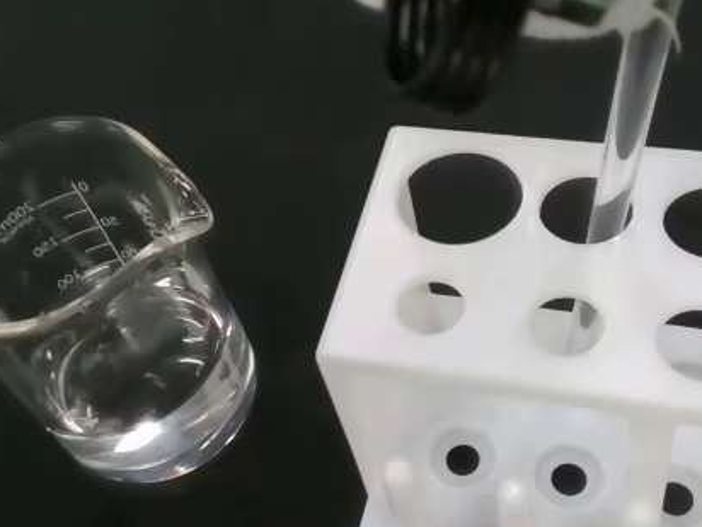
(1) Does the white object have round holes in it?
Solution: Yes, it has several round holes.
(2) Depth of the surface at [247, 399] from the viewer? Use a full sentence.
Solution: The distance from the camera to the surface at [247, 399] is 32.7 cm.
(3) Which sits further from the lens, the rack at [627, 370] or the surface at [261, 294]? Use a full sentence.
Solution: Between the surface at [261, 294] and the rack at [627, 370], the more distant from the lens is the surface at [261, 294].
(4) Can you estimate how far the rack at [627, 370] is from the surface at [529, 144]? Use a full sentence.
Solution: Taking depth into account, the surface at [529, 144] and the rack at [627, 370] are 6.9 cm apart.
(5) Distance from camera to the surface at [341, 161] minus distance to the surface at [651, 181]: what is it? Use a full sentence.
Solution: Along the optical axis, the surface at [341, 161] is offset behind the surface at [651, 181] by 13.7 cm.
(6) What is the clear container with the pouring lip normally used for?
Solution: It is normally used for holding, mixing and pouring liquids in a lab.
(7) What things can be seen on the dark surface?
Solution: A glass beaker, a white rack and a clear tube.
